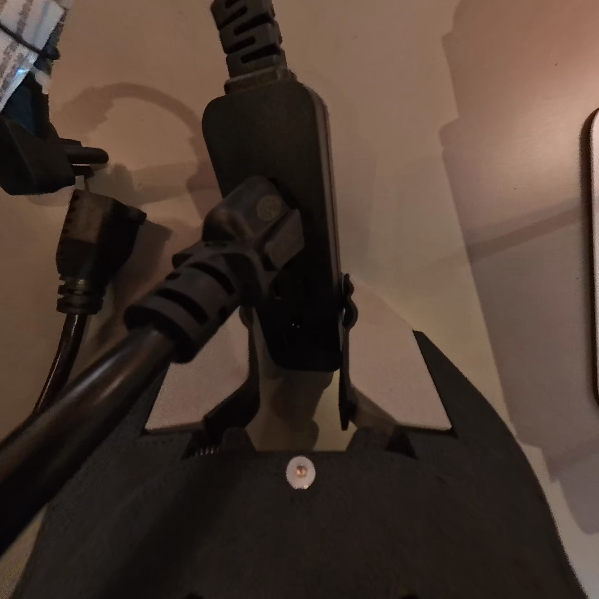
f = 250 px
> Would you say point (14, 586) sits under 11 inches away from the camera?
Yes.
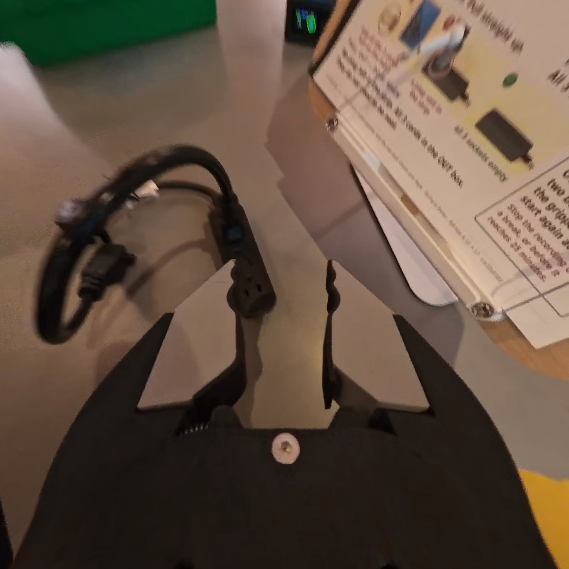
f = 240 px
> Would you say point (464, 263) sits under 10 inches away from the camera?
Yes.
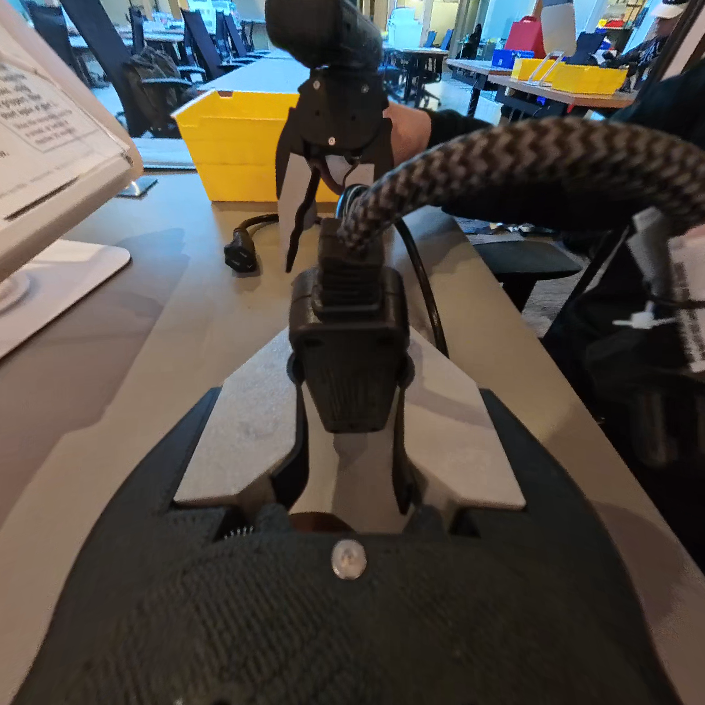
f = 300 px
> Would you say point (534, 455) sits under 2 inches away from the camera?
No.
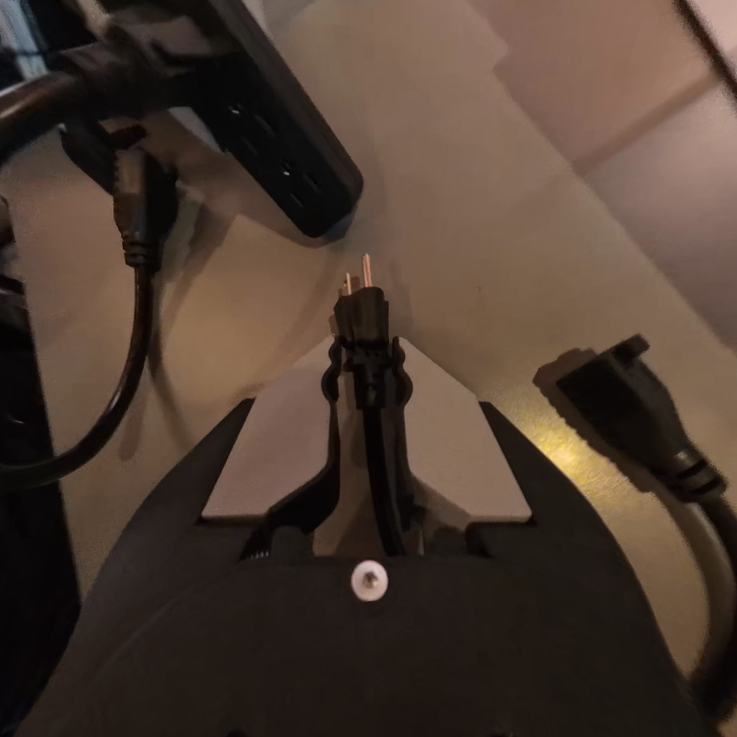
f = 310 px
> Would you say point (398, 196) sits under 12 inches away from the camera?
Yes.
